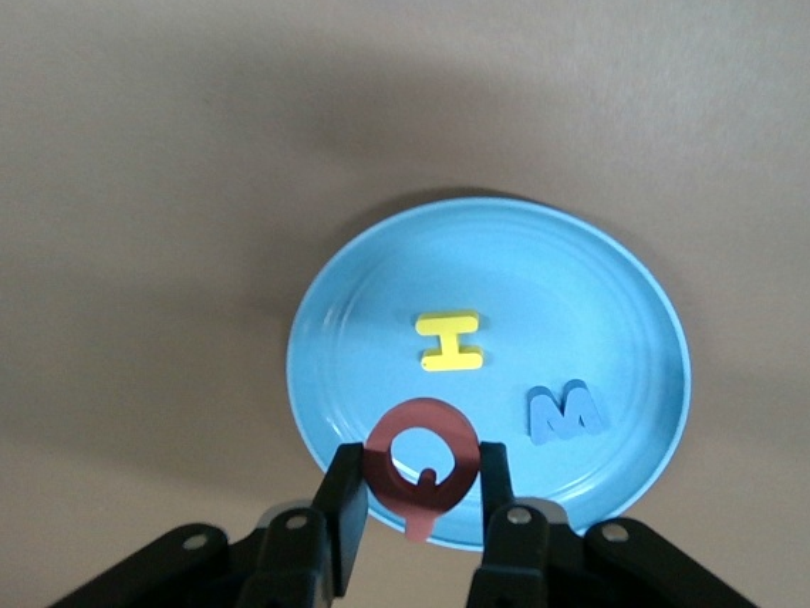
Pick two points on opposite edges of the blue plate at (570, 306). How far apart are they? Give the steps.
Physical size ≈ 19.1 cm
Edge pixels: (300, 305), (689, 399)
Size in pixels = √((689 − 300)² + (399 − 305)²) = 400 px
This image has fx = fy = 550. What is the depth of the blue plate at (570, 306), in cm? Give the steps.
Depth = focal length × physical size ÷ size in pixels = 550 × 19.1 ÷ 400 = 26.3 cm
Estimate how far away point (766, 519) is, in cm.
30.8
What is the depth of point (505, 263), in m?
0.264
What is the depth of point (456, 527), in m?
0.306
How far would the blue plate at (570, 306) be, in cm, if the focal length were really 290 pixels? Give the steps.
Depth = focal length × physical size ÷ size in pixels = 290 × 19.1 ÷ 400 = 13.8 cm
